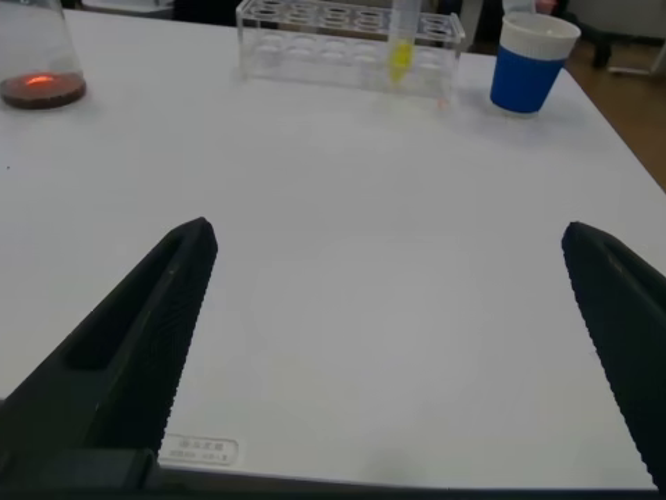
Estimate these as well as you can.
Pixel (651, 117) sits 2193 millimeters from the camera.
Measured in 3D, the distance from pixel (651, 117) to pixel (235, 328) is 2652 millimeters.
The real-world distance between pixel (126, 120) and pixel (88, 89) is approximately 82 millimeters.
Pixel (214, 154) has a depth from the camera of 401 millimeters.
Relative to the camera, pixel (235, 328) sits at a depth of 269 millimeters.
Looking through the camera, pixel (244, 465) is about 211 millimeters away.
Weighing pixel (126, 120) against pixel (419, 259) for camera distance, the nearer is pixel (419, 259).
